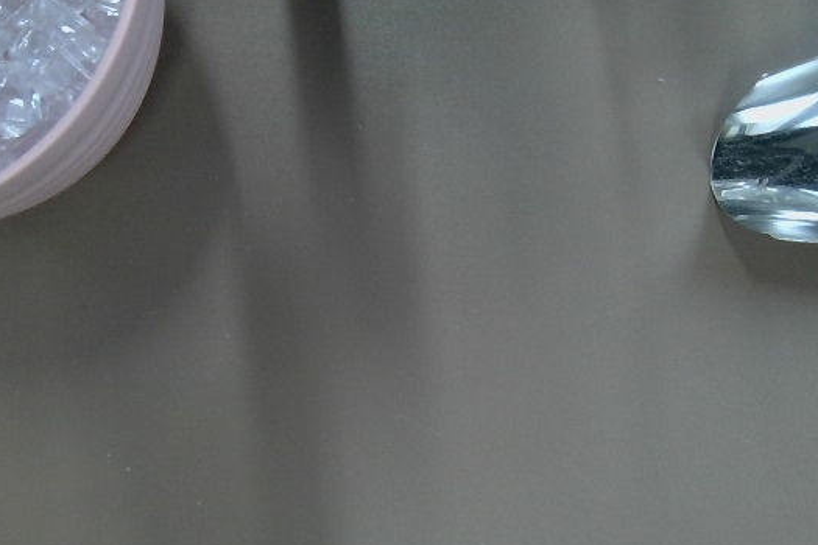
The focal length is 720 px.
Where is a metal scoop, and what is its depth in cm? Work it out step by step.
Pixel: (814, 148)
Edges: (801, 63), (801, 242)
Apparent size = 242 - 63 = 179 px
Actual size ≈ 7.8 cm
Distance = focal length * actual size / apparent size = 720 * 7.8 / 179 = 31.4 cm
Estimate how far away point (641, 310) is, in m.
0.322
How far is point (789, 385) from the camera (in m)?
0.320
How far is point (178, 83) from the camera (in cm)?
32.9
